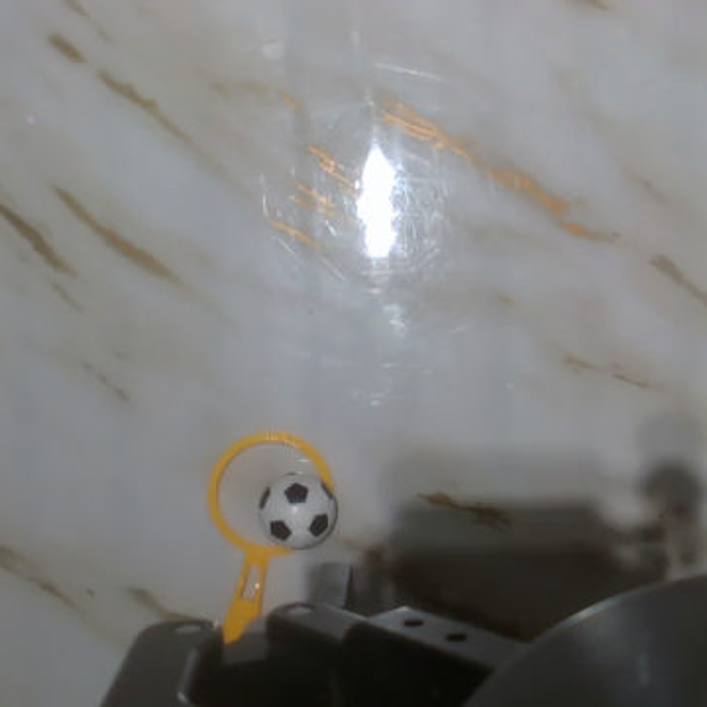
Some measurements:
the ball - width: 3.5 centimetres
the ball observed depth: 39.8 centimetres
